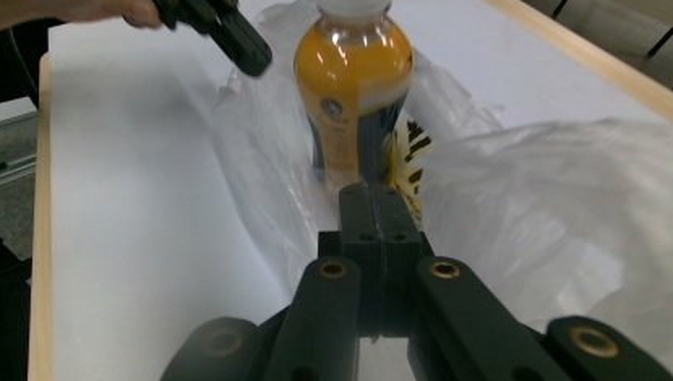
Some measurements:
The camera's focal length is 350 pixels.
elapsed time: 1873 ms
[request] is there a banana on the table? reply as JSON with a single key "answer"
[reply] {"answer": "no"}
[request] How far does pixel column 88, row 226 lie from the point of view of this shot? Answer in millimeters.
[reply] about 264 mm
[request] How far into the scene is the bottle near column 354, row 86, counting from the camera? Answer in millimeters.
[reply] about 160 mm
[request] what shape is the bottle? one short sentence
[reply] It's roughly cylindrical with rounded shoulders that narrow to the neck.
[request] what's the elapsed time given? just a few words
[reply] 1873 ms
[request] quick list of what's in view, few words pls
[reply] bottle, clear plastic bag, white table, black gripper, part of a hand, dark handheld object
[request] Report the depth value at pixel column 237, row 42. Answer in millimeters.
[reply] about 235 mm
